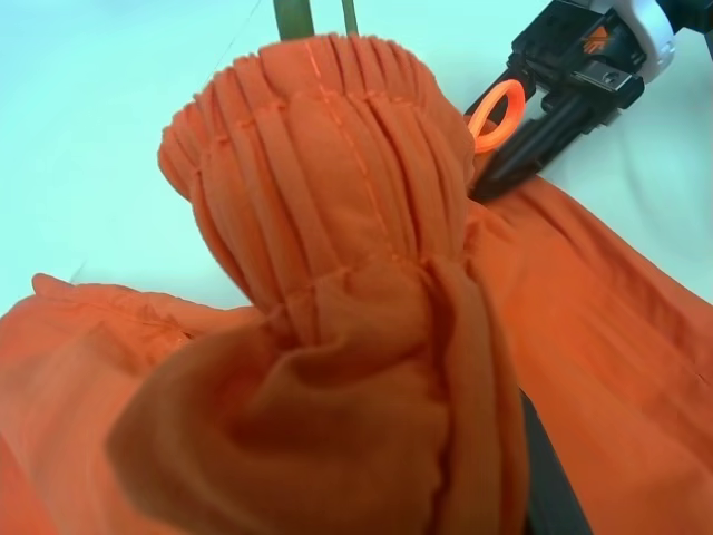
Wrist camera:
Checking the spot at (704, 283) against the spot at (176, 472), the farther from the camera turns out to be the spot at (704, 283).
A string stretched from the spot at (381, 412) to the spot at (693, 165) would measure 0.285 m.
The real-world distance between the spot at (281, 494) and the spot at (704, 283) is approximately 0.240 m.
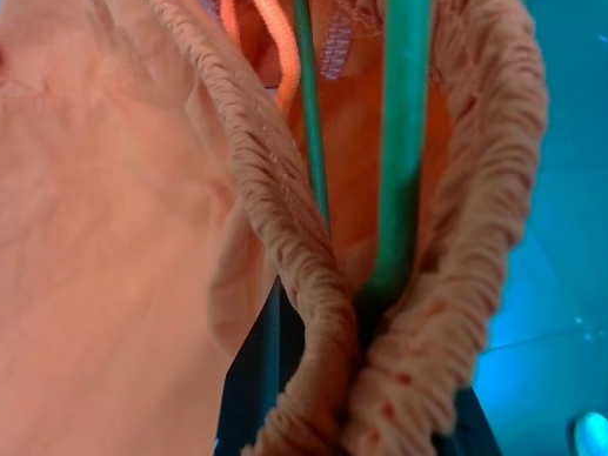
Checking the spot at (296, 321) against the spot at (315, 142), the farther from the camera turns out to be the spot at (315, 142).
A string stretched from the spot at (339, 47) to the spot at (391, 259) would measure 0.060 m.
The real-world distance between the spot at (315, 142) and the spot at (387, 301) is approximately 0.041 m.
